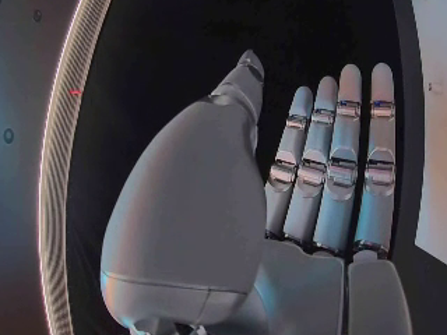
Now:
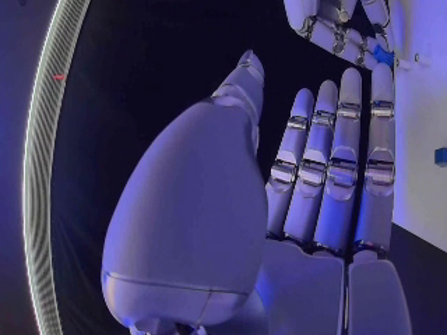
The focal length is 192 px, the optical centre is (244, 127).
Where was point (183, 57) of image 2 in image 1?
[200, 75]
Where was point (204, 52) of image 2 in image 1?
[222, 69]
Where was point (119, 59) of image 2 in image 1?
[135, 75]
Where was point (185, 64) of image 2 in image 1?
[202, 82]
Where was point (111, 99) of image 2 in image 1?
[127, 116]
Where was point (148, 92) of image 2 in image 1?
[165, 110]
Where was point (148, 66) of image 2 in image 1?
[165, 83]
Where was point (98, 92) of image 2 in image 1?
[114, 108]
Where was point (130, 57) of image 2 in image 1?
[146, 74]
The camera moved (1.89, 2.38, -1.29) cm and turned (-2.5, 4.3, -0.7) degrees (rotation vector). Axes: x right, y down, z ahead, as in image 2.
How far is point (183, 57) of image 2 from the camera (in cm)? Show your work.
Same point in image 1: (200, 75)
Lens distortion: too large to triangulate
Estimated depth: about 73.1 cm
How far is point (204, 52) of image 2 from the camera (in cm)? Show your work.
Same point in image 1: (222, 69)
Lens distortion: too large to triangulate
Estimated depth: about 70.9 cm
